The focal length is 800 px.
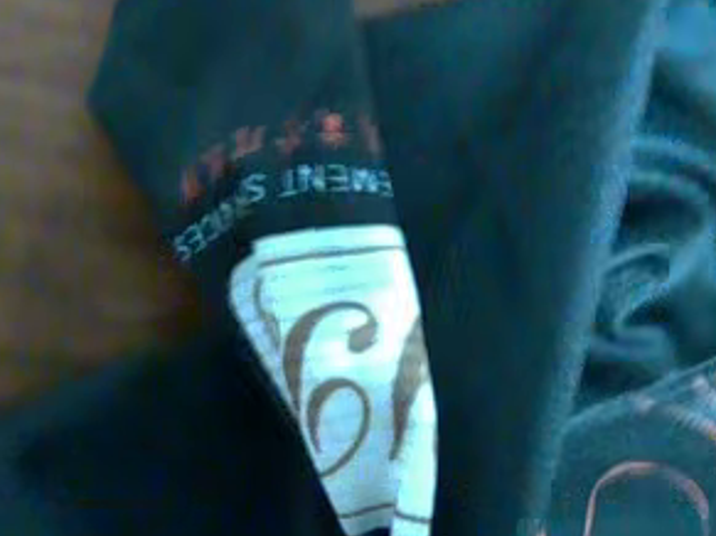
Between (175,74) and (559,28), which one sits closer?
(175,74)

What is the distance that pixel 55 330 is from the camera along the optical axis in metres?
0.129

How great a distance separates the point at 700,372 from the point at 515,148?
0.250 ft

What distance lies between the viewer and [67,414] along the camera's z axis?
0.439 feet

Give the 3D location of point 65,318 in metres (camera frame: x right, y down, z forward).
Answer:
(-0.046, 0.008, 0.129)

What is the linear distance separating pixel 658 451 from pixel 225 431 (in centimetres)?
10.4

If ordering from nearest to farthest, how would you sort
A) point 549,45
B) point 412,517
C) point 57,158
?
point 412,517 → point 57,158 → point 549,45

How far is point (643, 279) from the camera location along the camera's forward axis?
17.5 centimetres

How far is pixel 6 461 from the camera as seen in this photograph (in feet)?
0.441

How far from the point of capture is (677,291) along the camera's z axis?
0.182 metres

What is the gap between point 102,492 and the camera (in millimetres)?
141

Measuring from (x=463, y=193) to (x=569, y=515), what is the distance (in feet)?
0.243

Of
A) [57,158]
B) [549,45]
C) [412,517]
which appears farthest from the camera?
[549,45]

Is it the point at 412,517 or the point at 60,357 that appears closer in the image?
the point at 412,517

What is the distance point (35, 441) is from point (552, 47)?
0.122 meters

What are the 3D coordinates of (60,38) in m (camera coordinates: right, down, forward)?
(-0.046, -0.036, 0.129)

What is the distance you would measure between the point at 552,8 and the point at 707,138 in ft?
0.167

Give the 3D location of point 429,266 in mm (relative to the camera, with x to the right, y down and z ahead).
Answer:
(15, 0, 163)

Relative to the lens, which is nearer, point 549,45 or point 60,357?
point 60,357

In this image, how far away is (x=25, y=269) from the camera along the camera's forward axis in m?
0.127

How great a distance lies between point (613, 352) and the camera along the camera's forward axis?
174mm

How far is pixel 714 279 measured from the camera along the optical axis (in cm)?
18.8
